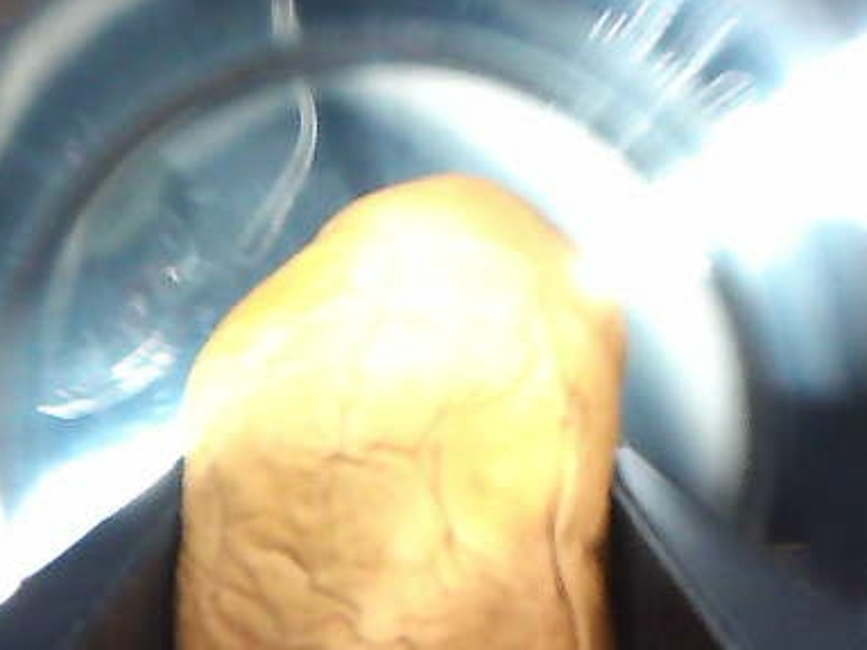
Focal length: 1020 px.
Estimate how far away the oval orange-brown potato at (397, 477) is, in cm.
10.4
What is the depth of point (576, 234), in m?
0.169
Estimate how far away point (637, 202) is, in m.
0.170
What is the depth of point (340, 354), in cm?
10.1
